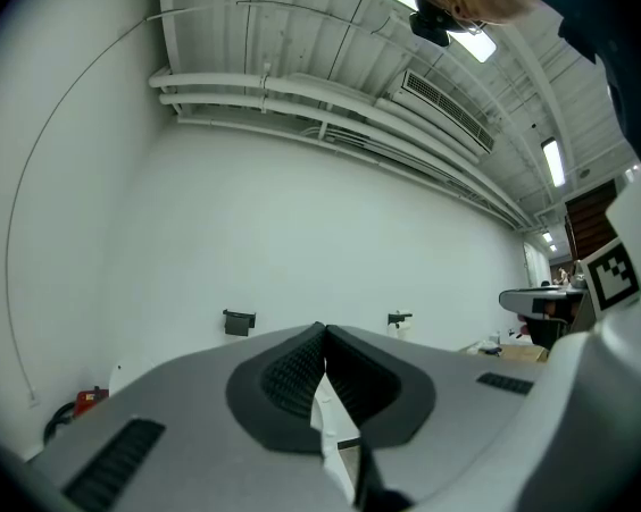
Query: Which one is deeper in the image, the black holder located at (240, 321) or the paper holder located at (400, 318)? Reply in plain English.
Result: It would be the paper holder.
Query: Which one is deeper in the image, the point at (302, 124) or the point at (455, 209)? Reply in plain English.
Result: It would be the point at (455, 209).
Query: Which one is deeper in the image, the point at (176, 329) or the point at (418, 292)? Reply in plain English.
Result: It would be the point at (418, 292).
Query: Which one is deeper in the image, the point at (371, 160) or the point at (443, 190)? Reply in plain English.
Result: It would be the point at (443, 190).
